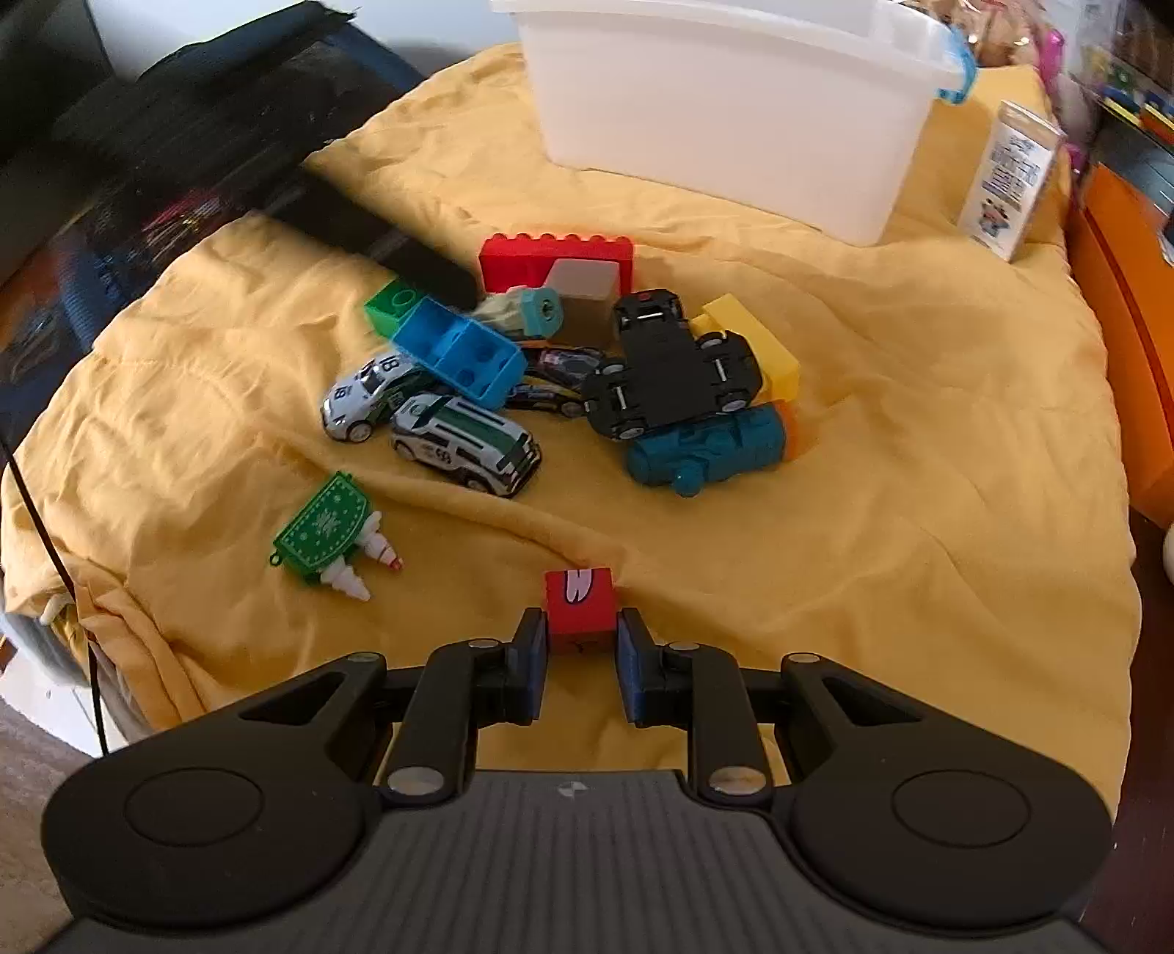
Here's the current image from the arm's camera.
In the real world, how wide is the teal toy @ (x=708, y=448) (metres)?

0.022 metres

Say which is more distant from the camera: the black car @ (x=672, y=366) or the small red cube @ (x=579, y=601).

the black car

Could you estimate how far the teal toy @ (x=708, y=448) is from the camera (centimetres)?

18.9 centimetres

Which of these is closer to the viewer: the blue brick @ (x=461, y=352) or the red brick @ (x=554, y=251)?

the blue brick

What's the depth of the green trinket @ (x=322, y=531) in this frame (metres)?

0.176 metres

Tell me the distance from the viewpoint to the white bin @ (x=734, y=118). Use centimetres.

24.7 centimetres

